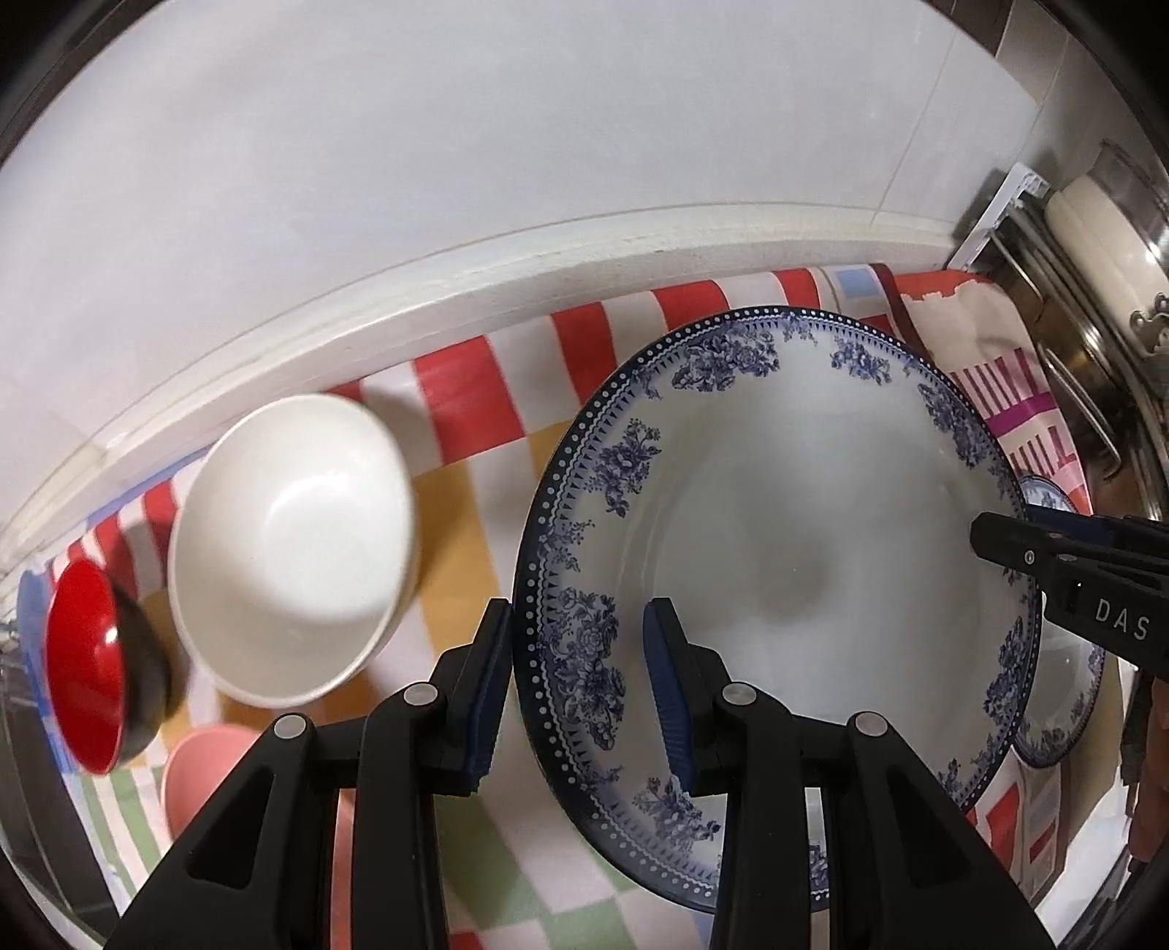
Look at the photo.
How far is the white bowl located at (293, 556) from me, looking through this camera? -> Somewhere near 7.2 inches.
